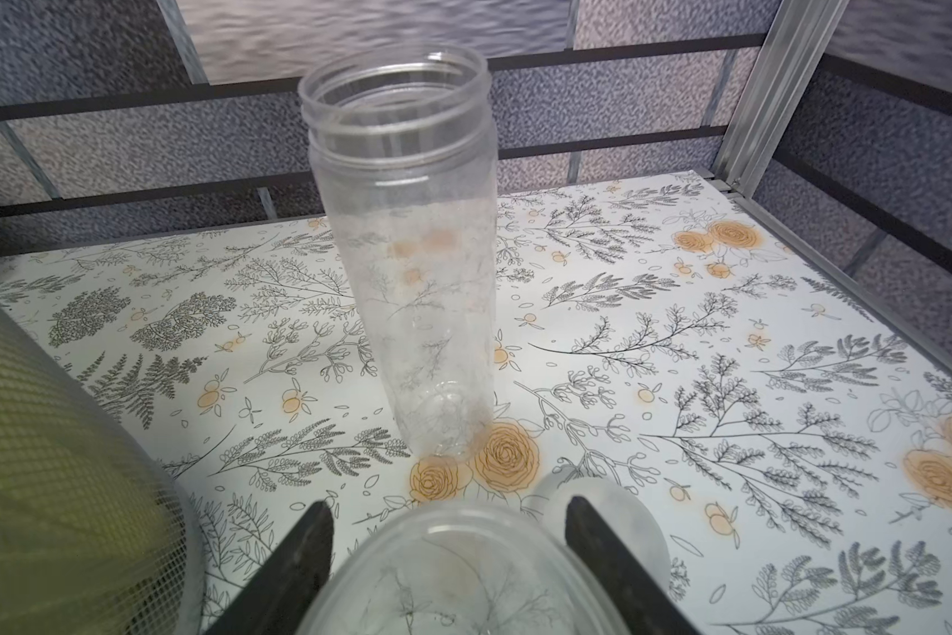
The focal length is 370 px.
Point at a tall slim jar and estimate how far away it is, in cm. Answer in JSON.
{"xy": [389, 133], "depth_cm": 9.3}
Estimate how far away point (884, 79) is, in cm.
32.3
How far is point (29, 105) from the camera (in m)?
0.342
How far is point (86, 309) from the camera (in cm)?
31.4
